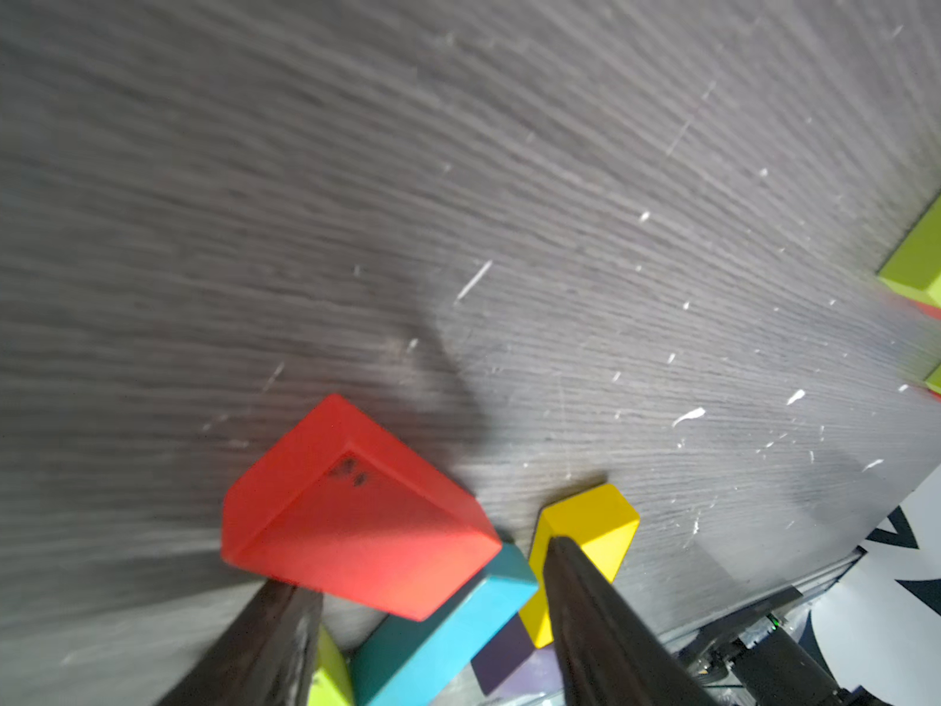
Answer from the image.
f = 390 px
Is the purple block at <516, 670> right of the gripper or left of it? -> right
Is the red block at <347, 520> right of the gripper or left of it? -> left
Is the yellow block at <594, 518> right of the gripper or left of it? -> right
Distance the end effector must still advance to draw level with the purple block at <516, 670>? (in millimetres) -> 19
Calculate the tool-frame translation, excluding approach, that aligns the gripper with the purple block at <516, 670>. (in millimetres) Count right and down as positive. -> [35, 86]
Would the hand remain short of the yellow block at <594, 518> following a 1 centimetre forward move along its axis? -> Yes.
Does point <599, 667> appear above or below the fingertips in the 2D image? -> Below.
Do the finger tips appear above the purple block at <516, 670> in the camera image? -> Yes.
